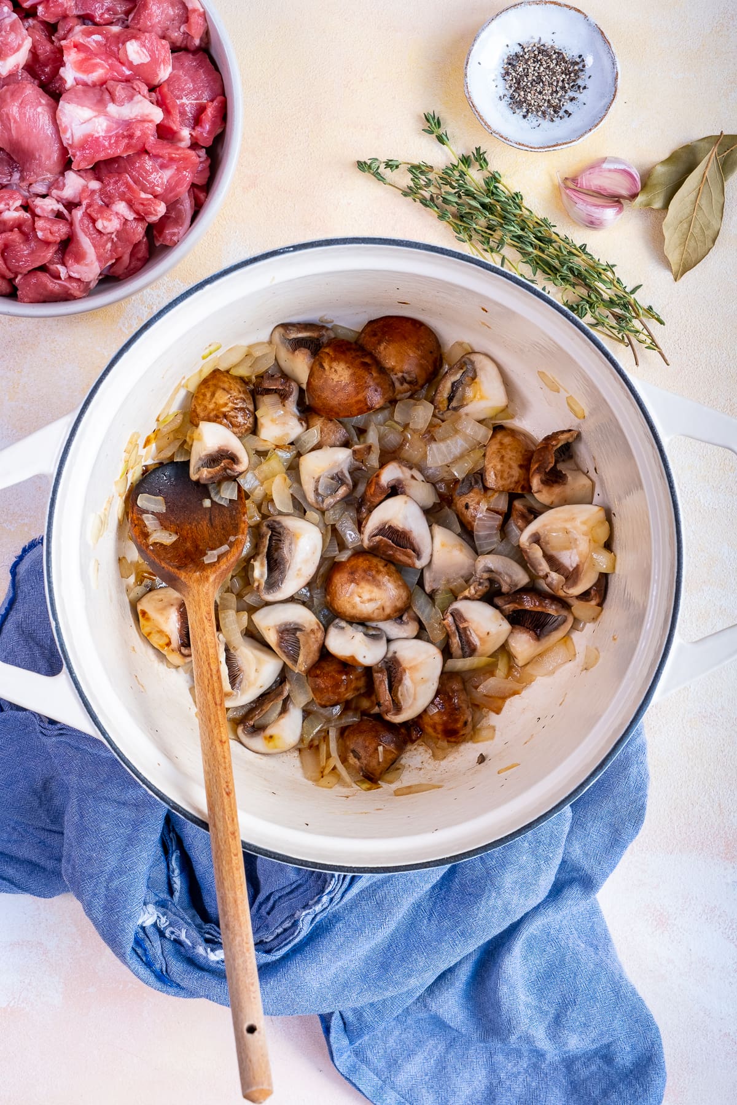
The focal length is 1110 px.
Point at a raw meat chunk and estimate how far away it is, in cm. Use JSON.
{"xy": [114, 56], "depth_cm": 49.4}
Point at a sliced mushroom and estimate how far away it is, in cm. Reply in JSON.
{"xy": [567, 547], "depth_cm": 46.8}
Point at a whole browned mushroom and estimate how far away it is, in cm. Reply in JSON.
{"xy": [347, 381], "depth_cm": 47.9}
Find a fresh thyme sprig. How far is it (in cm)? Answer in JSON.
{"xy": [519, 237], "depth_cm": 53.4}
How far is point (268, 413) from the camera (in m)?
0.492
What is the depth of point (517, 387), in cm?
50.1
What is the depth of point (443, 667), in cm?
49.4
